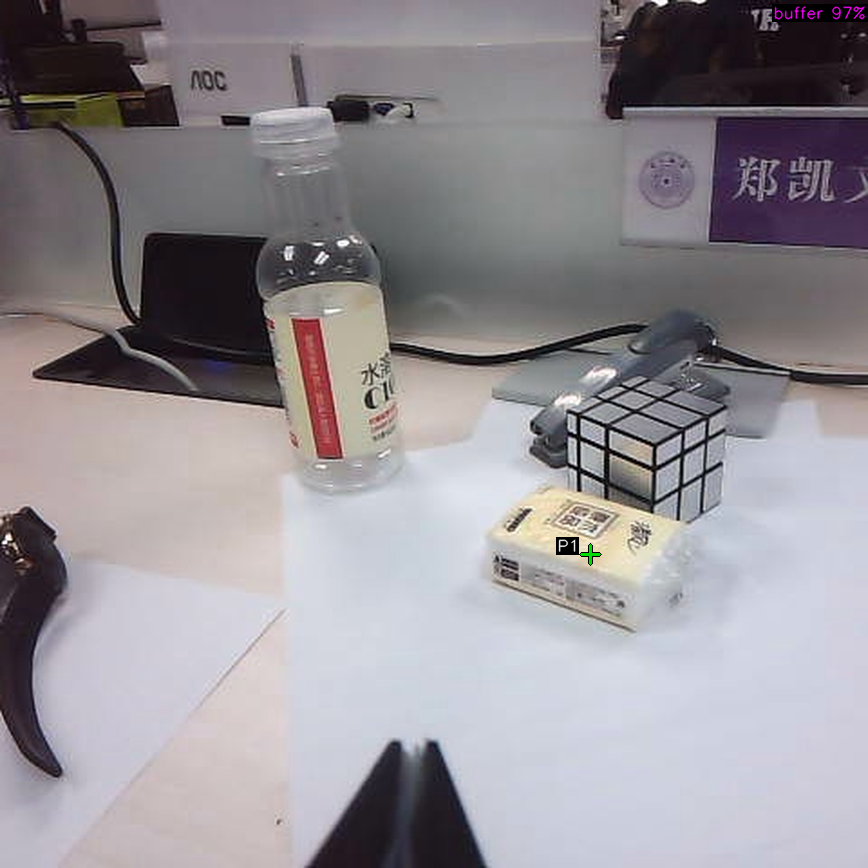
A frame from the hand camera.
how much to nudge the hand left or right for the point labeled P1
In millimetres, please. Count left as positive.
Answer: -49
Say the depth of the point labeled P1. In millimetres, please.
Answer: 357
